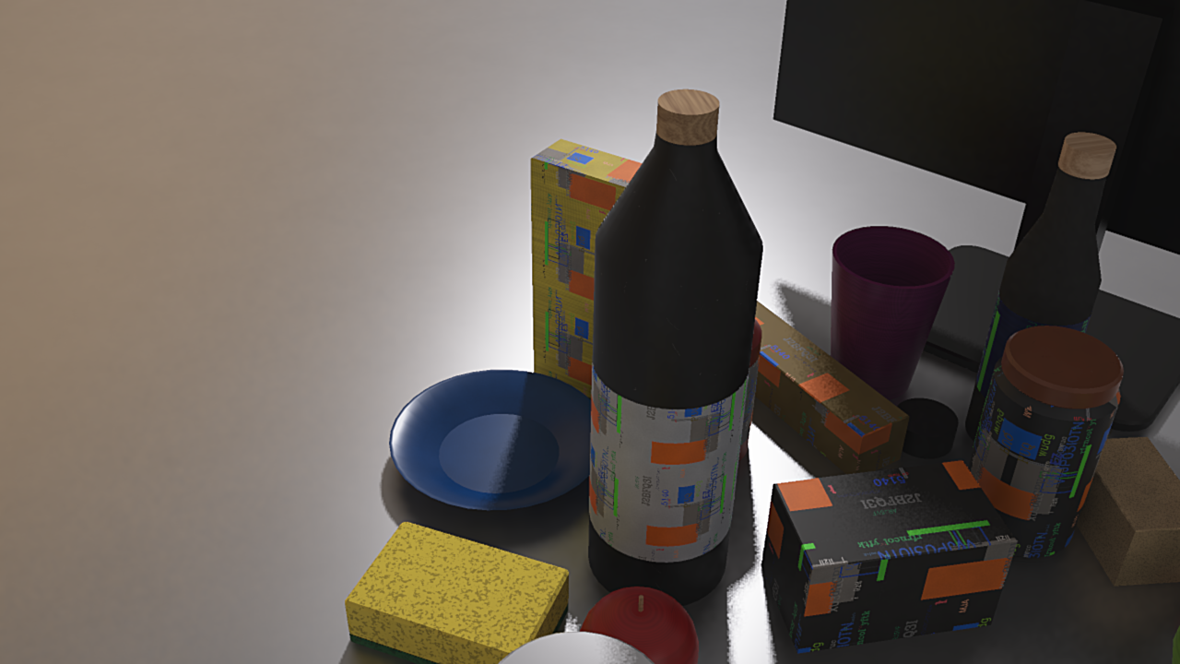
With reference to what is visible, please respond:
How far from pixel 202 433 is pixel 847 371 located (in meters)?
0.46

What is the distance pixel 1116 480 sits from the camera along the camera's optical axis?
29.19 inches

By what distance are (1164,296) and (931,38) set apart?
321 millimetres

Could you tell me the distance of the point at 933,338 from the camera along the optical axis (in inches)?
36.70

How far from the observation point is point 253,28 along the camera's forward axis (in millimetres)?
1481

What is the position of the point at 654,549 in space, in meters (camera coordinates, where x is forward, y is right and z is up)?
(0.684, 0.038, -0.126)

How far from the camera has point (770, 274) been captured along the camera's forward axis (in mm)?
1025

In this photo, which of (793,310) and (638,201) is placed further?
(793,310)

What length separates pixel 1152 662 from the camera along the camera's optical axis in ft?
2.25

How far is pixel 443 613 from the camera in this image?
662mm

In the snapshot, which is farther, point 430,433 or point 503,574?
point 430,433

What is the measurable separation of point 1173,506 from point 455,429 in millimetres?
472

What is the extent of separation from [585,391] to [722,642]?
9.64 inches

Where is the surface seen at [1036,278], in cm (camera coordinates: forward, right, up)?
(75.5, 28.7, 3.4)

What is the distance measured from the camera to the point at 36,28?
146.9cm

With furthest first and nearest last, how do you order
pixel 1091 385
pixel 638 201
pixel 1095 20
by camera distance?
pixel 1095 20
pixel 1091 385
pixel 638 201

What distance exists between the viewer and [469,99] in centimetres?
131.6

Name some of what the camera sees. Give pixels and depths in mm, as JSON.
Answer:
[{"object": "box", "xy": [826, 400], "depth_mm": 816}, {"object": "cap", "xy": [928, 428], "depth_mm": 825}]
